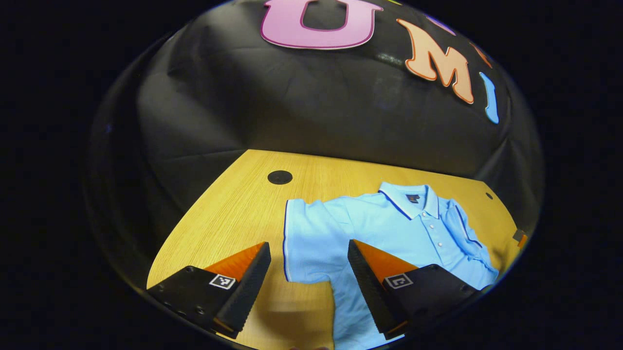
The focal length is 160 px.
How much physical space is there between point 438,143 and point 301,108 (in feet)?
1.412

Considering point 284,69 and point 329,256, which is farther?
point 284,69

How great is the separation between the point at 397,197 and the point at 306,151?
0.885 feet

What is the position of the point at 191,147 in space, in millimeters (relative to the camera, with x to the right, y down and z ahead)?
(-362, -106, 356)

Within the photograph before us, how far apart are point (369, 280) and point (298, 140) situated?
0.384 m

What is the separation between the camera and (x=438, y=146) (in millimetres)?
365

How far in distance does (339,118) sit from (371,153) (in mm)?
146

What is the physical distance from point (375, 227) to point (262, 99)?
0.398 m

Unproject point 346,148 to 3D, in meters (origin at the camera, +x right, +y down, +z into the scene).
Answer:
(0.094, -0.093, 0.407)

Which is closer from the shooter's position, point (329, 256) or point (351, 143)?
point (329, 256)

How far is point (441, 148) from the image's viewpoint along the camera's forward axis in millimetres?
369

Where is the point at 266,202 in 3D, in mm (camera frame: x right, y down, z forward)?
(-78, 48, 256)

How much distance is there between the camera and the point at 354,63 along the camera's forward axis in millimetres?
255

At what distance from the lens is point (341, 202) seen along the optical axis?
0.880ft

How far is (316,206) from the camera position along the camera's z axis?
0.250 metres

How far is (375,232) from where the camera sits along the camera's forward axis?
21.7 cm

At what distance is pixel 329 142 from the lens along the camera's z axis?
0.399 m

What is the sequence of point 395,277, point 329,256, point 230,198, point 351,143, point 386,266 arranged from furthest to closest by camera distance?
point 351,143, point 230,198, point 329,256, point 386,266, point 395,277

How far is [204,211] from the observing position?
0.696 ft

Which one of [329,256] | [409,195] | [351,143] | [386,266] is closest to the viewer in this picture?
[386,266]

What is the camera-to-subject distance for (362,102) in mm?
321

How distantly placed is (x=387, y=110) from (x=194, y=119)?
1.725ft

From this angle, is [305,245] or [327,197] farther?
[327,197]
